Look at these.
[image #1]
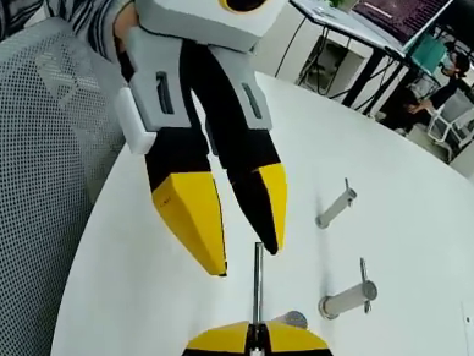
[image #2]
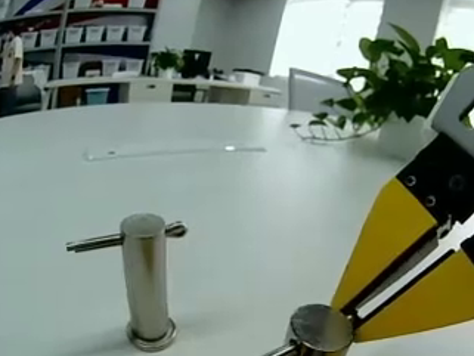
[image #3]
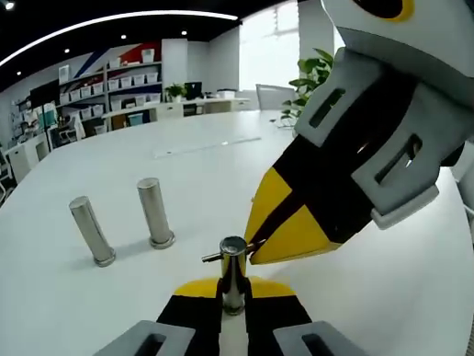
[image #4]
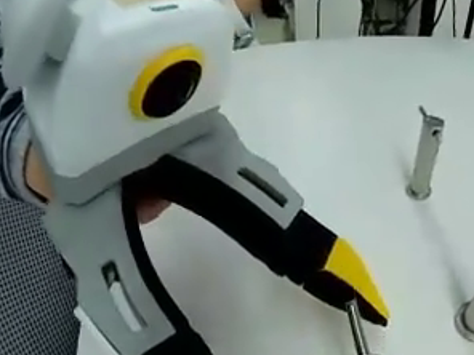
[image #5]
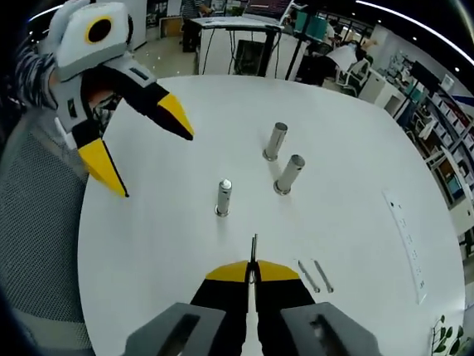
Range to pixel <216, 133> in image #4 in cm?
About 15.5 centimeters from the camera.
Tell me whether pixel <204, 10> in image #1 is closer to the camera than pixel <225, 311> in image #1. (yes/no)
yes
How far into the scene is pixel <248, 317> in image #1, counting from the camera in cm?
The depth is 20.2 centimeters.
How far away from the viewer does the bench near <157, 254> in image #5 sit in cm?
17.7 centimeters.
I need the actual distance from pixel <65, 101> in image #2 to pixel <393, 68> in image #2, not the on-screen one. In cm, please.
Just about 468.1 centimeters.
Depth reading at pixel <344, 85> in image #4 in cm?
About 35.3 centimeters.
